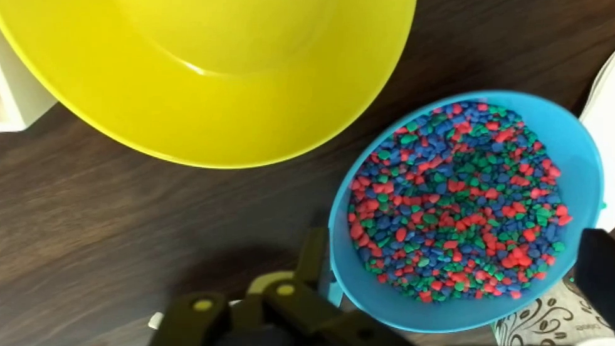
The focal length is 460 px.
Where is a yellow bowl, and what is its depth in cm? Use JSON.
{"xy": [226, 111], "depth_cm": 25.7}
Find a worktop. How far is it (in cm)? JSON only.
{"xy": [118, 242], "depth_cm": 32.2}
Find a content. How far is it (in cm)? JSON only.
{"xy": [450, 217], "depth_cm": 31.6}
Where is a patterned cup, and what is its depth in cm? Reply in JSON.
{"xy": [551, 318], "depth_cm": 31.1}
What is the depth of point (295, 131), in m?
0.25
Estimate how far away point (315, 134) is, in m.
0.24
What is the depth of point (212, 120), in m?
0.25
